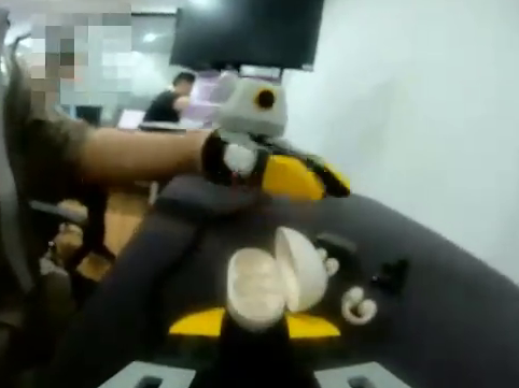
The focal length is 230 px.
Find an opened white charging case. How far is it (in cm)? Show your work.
Pixel: (271, 277)
Endpoints: (227, 305), (318, 255)
Size in the image = √((318 − 227)² + (305 − 255)²) = 104 px
Actual size ≈ 5.1 cm
Distance from the camera = focal length × actual size / size in the image = 230 × 5.1 / 104 = 11.3 cm
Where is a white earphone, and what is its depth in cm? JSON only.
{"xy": [358, 306], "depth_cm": 14.5}
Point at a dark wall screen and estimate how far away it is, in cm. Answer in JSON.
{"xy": [248, 28], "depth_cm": 63.1}
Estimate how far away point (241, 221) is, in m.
0.294
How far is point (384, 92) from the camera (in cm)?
75.0
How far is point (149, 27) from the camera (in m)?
2.003
